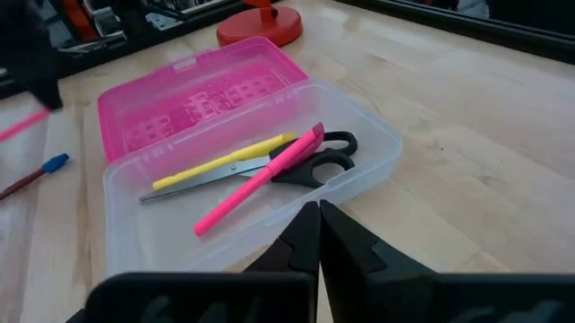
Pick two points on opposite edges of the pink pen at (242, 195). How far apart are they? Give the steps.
Physical size ≈ 13.2 cm
Endpoints: (195, 233), (323, 131)
Apparent size = √((323 − 195)² + (233 − 131)²) = 164 px
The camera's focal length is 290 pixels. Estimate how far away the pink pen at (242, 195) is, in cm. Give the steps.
Depth = focal length × physical size ÷ apparent size = 290 × 13.2 ÷ 164 = 23.3 cm
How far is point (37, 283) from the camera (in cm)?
21.5
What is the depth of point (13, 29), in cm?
25.7
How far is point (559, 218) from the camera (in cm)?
18.8
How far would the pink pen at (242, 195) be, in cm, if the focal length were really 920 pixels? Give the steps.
Depth = focal length × physical size ÷ apparent size = 920 × 13.2 ÷ 164 = 74.0 cm
